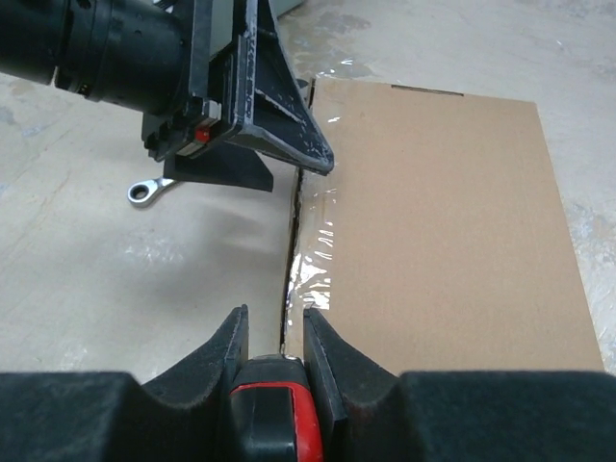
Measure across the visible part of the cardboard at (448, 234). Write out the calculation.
Real size ≈ 18.0 cm
Opposite edges: (298, 218), (573, 249)
Size in pixels = √((573 − 298)² + (249 − 218)²) = 277 px
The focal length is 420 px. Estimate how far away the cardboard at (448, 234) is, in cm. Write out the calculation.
Depth = focal length × real size ÷ size in pixels = 420 × 18.0 ÷ 277 = 27.3 cm
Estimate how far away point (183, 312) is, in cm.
31.0
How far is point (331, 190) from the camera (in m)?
0.282
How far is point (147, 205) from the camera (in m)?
0.355
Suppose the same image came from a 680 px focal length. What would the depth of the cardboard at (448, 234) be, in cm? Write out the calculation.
Depth = focal length × real size ÷ size in pixels = 680 × 18.0 ÷ 277 = 44.2 cm
